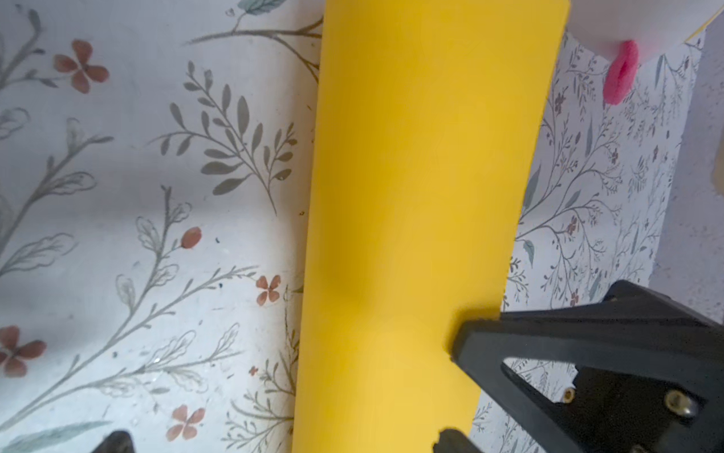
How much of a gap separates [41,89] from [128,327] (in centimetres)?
6.8

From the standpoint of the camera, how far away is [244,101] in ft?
0.42

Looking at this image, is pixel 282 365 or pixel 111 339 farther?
pixel 282 365

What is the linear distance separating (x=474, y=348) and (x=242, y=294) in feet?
0.28

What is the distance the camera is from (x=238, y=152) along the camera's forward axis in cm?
12.9

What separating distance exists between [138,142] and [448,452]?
0.11m

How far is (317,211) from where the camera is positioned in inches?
5.33

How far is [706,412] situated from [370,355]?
0.10 meters

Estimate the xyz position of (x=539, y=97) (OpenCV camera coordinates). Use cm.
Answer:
(5.4, -3.8, 13.5)

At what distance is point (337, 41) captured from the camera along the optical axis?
0.12 m

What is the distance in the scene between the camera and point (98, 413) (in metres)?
0.11

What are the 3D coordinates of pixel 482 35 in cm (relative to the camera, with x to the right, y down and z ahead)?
(3.3, -5.2, 12.0)

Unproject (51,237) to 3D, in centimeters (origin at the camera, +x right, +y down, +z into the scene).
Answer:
(-8.5, 0.3, 9.1)

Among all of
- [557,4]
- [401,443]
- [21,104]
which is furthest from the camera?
[401,443]

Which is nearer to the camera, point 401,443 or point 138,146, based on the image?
point 138,146

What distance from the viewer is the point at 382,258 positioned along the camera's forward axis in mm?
129

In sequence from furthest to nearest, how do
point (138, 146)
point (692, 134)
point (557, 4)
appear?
point (692, 134) → point (557, 4) → point (138, 146)

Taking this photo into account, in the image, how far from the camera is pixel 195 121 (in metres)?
0.12

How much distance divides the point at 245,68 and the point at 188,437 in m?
0.13

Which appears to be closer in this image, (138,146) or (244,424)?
(138,146)

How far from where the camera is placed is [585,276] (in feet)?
1.34

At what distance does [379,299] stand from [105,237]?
88 mm

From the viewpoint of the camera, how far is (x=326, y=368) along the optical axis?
5.53 inches
